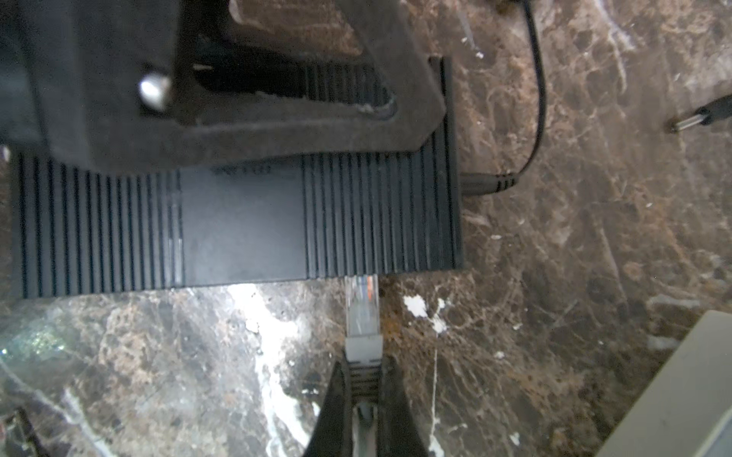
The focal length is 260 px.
Compute the depth difference, the spot at (634, 125) minus the plug at (361, 305). [centimeters] Roughly is fine.
Approx. 2 centimetres.
Say which is nearer to the lens: the spot at (370, 302) or the switch at (237, 221).
The switch at (237, 221).
From the camera, how far is the spot at (488, 87) (centimeters)? Roughly is fine.
Approx. 11 centimetres.
what is distance between the switch at (237, 221) and the plug at (361, 305)
[centimeters] Roughly is fine.
Approx. 5 centimetres.
How much is the distance from the spot at (562, 73) to the spot at (370, 302) (centimeters)? Roughly is fine.
Approx. 12 centimetres.
Could you check which is nearer to the camera, the spot at (61, 221) or the spot at (562, 73)?
The spot at (61, 221).
